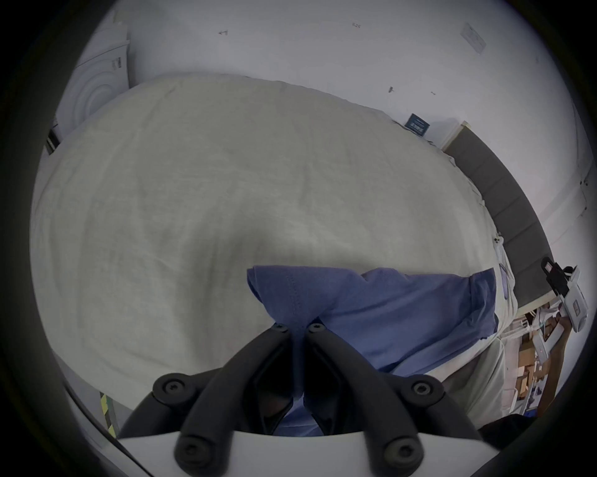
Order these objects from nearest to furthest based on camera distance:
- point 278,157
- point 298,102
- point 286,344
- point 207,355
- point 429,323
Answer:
point 286,344 < point 207,355 < point 429,323 < point 278,157 < point 298,102

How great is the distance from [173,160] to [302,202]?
228mm

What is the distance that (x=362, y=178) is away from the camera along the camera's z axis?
1.071 ft

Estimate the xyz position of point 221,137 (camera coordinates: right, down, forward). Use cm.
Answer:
(-14.6, -19.3, 27.7)

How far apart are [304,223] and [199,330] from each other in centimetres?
18.1

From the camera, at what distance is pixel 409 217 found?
1.052 feet

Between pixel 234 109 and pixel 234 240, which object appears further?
pixel 234 109

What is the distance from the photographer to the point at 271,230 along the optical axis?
217 mm

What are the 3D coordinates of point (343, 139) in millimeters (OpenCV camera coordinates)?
(112, -253, 392)

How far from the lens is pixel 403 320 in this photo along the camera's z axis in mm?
186

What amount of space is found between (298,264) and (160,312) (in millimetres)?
166

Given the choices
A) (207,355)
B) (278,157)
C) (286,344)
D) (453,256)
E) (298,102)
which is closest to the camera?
(286,344)

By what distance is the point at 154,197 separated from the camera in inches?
7.38

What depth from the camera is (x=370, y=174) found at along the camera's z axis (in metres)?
0.34

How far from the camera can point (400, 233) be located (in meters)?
0.29

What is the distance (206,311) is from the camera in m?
0.15

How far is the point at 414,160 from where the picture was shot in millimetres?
502

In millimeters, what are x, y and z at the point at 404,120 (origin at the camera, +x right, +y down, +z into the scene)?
(688, -778, 841)

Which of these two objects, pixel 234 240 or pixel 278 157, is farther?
pixel 278 157

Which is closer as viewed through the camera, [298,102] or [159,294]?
[159,294]

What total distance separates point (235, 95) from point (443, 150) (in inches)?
53.50

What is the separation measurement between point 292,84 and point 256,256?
35.29 inches

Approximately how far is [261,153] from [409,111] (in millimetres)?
1138
